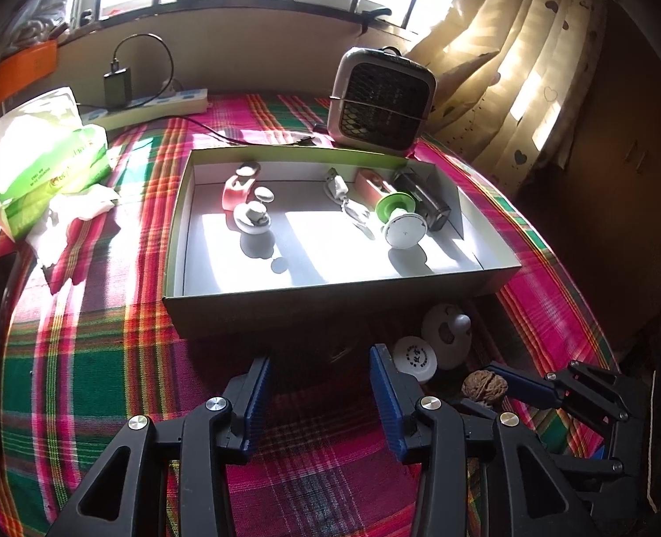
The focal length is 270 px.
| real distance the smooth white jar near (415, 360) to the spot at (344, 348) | 4.0 cm |
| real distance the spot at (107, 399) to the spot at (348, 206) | 21.2 cm |
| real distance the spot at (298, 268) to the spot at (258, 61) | 52.4 cm |
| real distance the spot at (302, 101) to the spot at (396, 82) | 26.9 cm |
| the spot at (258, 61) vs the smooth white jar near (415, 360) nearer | the smooth white jar near (415, 360) |
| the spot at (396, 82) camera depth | 25.0 cm |
